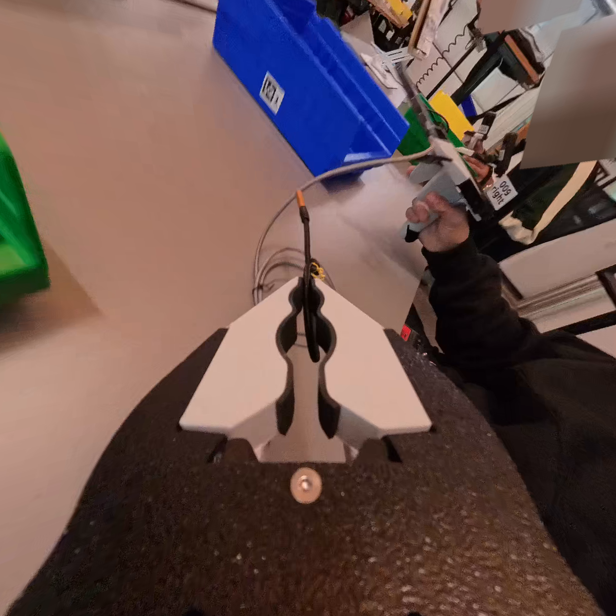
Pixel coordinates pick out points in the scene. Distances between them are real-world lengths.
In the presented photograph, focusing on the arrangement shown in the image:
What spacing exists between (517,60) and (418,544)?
10.335 feet

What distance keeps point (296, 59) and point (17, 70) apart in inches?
11.12

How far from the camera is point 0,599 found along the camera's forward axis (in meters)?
0.11

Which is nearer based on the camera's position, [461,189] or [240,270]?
[240,270]

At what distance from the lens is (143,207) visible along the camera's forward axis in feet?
0.72

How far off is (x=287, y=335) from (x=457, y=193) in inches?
13.84

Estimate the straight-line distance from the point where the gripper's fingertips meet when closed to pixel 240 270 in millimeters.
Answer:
117

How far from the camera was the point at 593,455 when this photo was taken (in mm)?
245

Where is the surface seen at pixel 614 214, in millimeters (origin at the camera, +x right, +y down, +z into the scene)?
(1070, -328, 903)

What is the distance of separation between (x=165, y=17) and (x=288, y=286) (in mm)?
500

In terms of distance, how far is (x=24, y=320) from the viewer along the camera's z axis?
0.484 feet

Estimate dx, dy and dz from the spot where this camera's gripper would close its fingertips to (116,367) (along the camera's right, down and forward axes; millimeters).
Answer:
(-120, 52, 9)

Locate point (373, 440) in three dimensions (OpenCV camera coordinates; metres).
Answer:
(0.016, 0.031, 0.061)

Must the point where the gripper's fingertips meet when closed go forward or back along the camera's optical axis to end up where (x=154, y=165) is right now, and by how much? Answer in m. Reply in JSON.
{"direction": "forward", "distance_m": 0.091}

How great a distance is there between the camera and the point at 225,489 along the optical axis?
4.9cm

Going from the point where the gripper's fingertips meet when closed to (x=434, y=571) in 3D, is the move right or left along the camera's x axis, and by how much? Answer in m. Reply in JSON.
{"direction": "right", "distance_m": 0.020}

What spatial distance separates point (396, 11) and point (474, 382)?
18.535 ft

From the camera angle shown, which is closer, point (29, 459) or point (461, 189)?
point (29, 459)

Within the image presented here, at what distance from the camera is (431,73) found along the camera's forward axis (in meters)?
4.22

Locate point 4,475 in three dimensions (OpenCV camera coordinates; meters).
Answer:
(-0.141, 0.078, 0.120)

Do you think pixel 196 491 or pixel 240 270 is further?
pixel 240 270

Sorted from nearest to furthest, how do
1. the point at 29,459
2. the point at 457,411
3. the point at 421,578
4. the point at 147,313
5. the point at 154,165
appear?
1. the point at 421,578
2. the point at 457,411
3. the point at 29,459
4. the point at 147,313
5. the point at 154,165

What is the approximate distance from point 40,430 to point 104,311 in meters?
0.07

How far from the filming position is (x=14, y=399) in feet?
0.43

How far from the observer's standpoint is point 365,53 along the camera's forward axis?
3.637 feet

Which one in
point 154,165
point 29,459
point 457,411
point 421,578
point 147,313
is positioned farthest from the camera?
point 154,165

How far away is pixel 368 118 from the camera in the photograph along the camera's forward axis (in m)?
0.49
